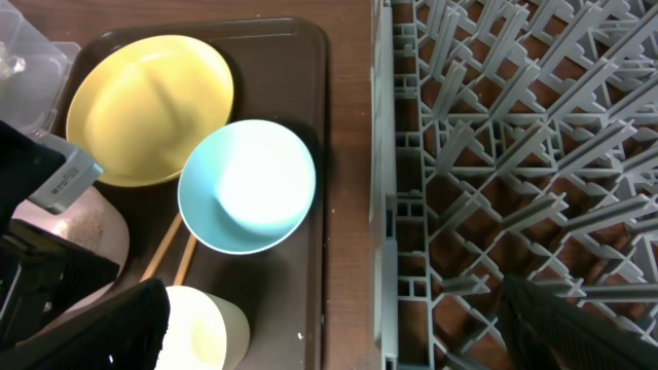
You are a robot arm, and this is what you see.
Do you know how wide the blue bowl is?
Edge to edge, the blue bowl spans 4.7 inches.

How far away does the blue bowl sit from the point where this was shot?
The depth of the blue bowl is 12.8 inches.

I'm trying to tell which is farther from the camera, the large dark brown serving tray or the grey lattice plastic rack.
For the large dark brown serving tray versus the grey lattice plastic rack, the deeper object is the large dark brown serving tray.

